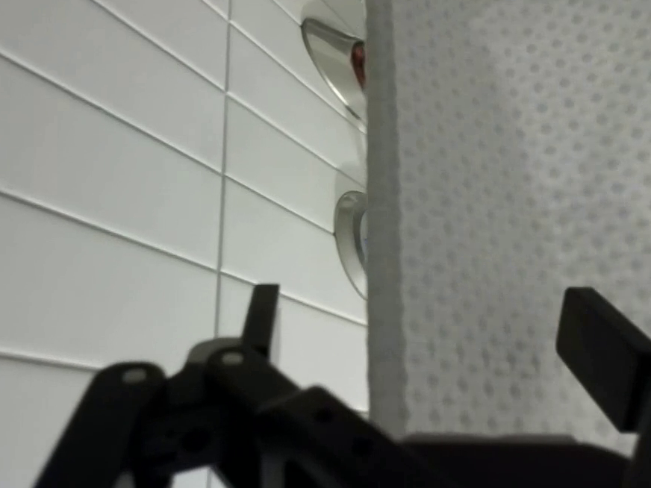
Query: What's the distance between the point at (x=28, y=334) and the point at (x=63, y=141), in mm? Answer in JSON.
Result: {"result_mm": 107}
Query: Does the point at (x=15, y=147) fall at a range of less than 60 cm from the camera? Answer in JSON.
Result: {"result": true}
